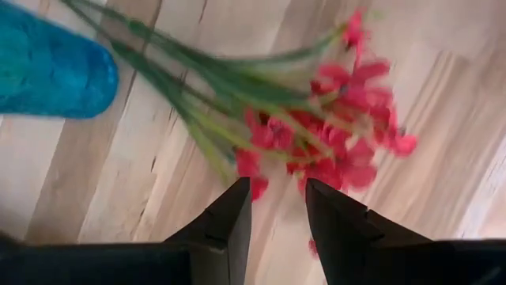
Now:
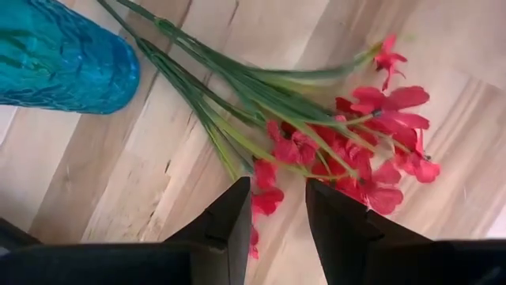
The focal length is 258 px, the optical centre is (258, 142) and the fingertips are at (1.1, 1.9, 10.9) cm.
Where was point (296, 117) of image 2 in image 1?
[269, 102]
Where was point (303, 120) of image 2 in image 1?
[275, 105]
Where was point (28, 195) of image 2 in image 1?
[20, 203]
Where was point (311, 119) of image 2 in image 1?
[284, 102]
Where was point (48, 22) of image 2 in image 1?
[15, 29]
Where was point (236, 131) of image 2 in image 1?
[215, 123]
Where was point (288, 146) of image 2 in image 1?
[266, 133]
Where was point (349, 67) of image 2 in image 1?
[316, 48]
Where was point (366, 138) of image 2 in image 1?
[342, 117]
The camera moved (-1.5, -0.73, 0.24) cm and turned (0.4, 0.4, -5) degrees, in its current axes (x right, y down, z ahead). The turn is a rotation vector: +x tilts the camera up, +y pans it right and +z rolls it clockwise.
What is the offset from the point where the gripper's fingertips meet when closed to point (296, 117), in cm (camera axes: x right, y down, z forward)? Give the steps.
Same point in image 1: (269, 102)
Lens distortion: small
Without the rotation = (269, 102) rotated by (-0.4, -0.4, 5) degrees = (271, 105)
Disparity in x = 271 - 296 = -25 px
Pixels from centre = 271 - 258 = 13 px
Depth = (focal length * move right - pixels from centre * move ahead) / disparity = (258 * (-1.5) - 13 * 0.24) / (-25) = (-387 - 3.12) / (-25) = -390.12 / (-25) = 15.6 cm
Right of the camera = (x - centre x) * depth / focal length = (296 - 258) * 15.6 / 258 = 2.3 cm
Down from the camera = (y - centre y) * depth / focal length = (117 - 142) * 15.6 / 258 = -1.5 cm
Offset = (right, down, depth) - fingertips = (2.3, -1.5, 15.6) - (1.1, 1.9, 10.9) = (1.2, -3.4, 4.7) cm
Between the fingers? no
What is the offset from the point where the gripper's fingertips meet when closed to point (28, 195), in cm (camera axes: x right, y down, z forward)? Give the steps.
Same point in image 1: (20, 203)
Lens distortion: small
Without the rotation = (20, 203) rotated by (-0.4, -0.4, 5) degrees = (12, 184)
Disparity in x = 12 - 28 = -16 px
Pixels from centre = 12 - 258 = -246 px
Depth = (focal length * move right - pixels from centre * move ahead) / disparity = (258 * (-1.5) - (-246) * 0.24) / (-16) = (-387 - (-59.04)) / (-16) = -327.96 / (-16) = 20.5 cm
Right of the camera ≈ -18.6 cm
Down from the camera ≈ 4.2 cm
Offset = (right, down, depth) - fingertips = (-18.6, 4.2, 20.5) - (1.1, 1.9, 10.9) = (-19.7, 2.3, 9.6) cm
Between the fingers? no
